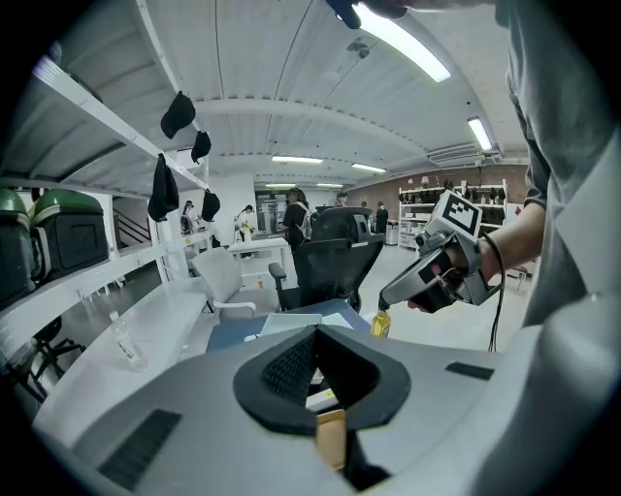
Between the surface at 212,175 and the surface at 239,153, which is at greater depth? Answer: surface at 212,175
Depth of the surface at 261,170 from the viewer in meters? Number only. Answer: 4.10
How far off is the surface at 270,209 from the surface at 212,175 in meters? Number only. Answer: 2.13
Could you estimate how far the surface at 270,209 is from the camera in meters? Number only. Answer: 4.50
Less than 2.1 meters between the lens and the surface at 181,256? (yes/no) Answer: Yes.
